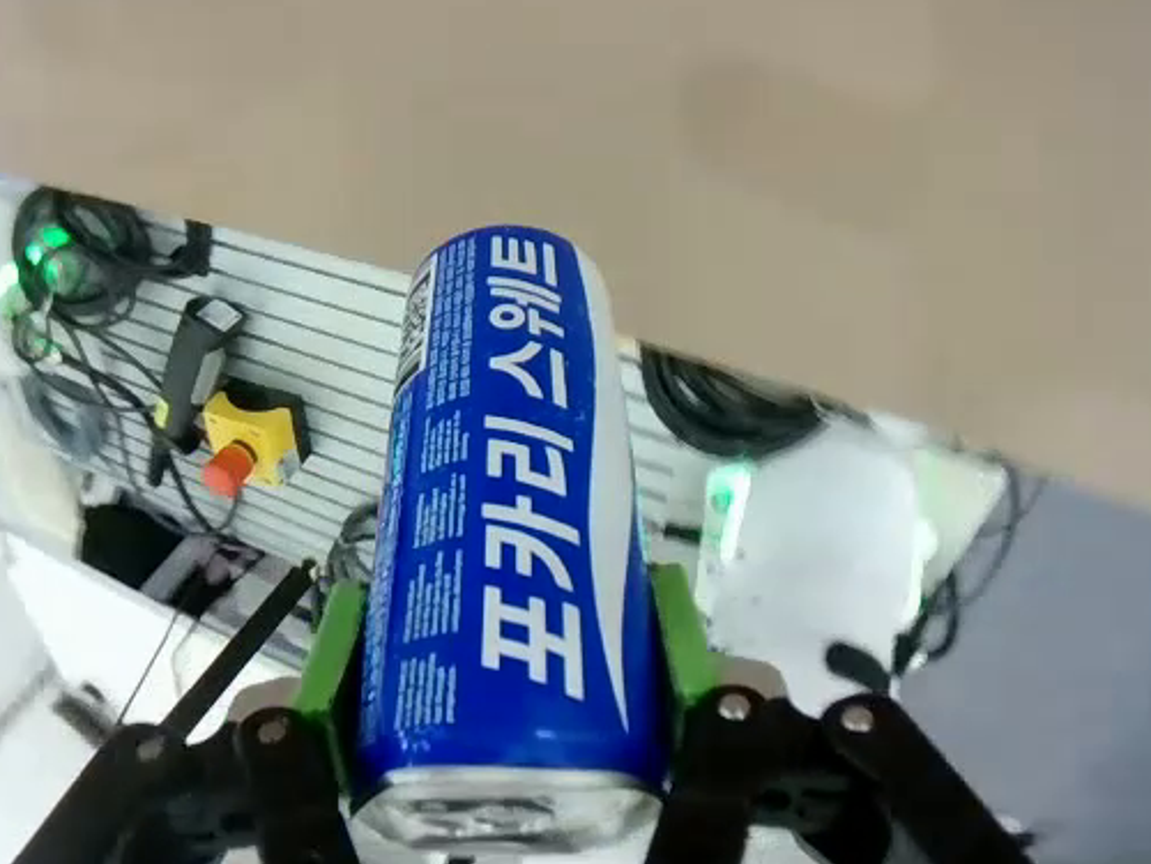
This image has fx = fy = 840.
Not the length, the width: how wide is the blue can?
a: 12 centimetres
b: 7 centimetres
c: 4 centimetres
c
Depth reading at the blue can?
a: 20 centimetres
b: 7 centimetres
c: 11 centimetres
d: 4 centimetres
c
